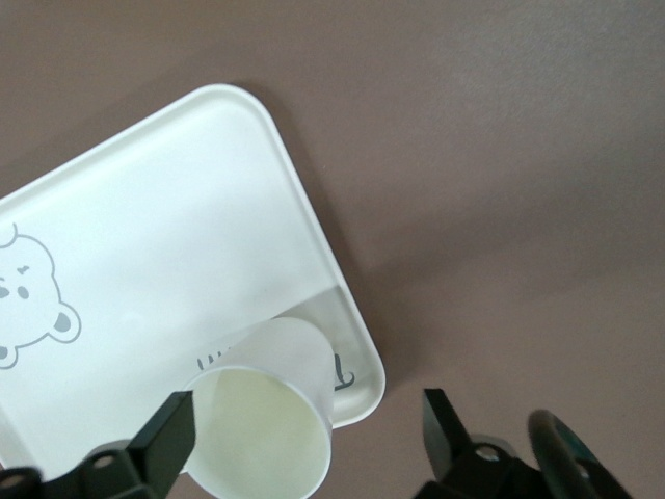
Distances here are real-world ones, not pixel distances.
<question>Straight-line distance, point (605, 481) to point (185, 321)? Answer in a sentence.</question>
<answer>It's about 234 mm.</answer>
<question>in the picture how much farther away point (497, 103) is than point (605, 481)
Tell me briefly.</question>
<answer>Just about 118 mm.</answer>
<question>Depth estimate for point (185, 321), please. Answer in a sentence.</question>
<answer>That's 263 mm.</answer>
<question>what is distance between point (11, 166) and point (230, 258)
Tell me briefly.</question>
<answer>Straight line: 157 mm.</answer>
